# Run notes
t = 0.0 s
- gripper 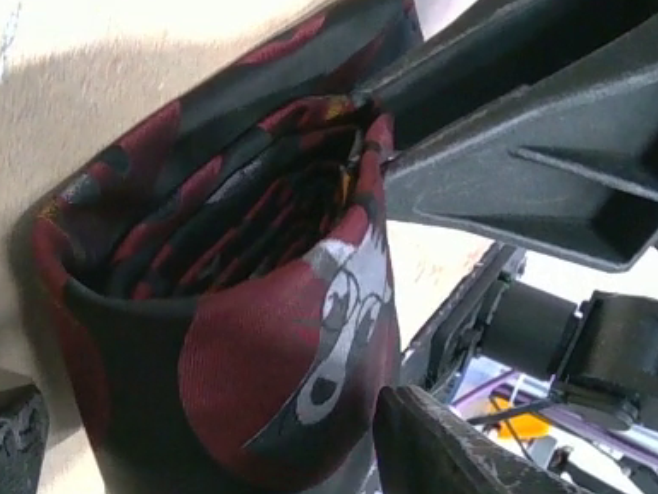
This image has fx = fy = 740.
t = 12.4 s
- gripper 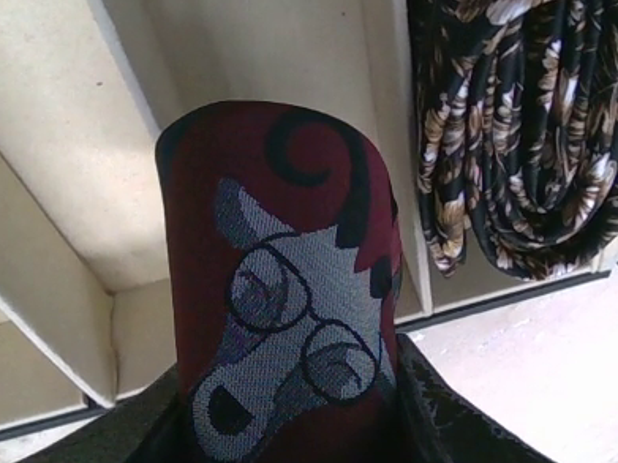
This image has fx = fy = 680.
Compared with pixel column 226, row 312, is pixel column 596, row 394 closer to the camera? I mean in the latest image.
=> Nope
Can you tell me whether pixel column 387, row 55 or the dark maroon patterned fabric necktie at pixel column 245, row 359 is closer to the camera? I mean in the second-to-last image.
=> The dark maroon patterned fabric necktie at pixel column 245, row 359
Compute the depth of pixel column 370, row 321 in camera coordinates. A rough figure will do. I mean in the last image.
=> ~11 centimetres
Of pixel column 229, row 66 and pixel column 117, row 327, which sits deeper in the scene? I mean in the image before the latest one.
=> Pixel column 229, row 66
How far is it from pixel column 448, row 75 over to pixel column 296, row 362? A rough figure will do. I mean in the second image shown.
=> ~7 centimetres
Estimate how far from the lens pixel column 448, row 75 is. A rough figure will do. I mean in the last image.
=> ~14 centimetres
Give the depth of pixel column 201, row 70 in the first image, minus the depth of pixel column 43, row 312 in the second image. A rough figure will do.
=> -5 centimetres
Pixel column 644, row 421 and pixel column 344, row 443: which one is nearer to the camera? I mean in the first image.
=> Pixel column 344, row 443
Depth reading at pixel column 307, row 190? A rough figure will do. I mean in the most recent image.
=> ~11 centimetres
